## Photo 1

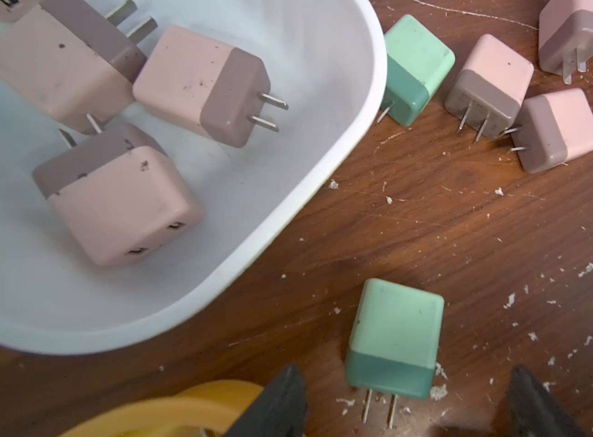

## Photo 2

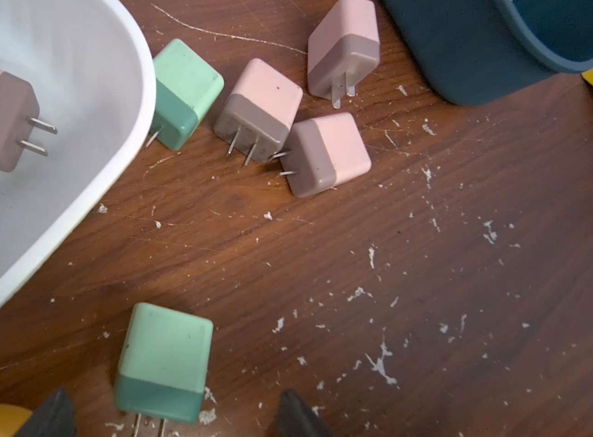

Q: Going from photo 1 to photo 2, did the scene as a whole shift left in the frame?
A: yes
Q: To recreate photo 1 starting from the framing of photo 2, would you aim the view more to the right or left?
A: left
